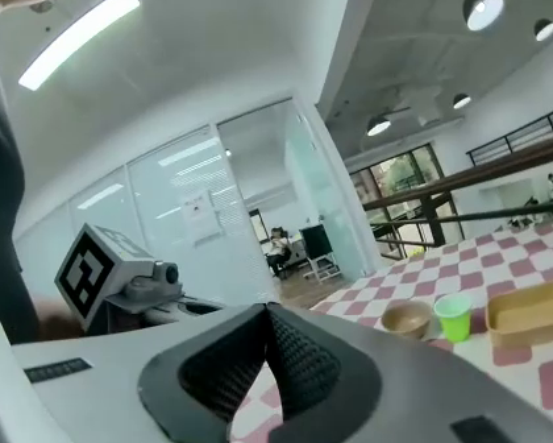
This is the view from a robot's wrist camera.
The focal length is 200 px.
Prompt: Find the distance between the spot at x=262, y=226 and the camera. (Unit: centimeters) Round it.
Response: about 502 centimeters

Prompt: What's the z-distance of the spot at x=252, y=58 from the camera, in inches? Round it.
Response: about 72 inches

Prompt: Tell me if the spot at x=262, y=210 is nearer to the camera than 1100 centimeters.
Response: yes

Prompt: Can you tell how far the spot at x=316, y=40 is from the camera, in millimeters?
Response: about 1295 millimeters

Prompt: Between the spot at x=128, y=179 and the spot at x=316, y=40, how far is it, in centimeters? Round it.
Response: about 231 centimeters

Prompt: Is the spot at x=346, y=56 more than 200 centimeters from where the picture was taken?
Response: no

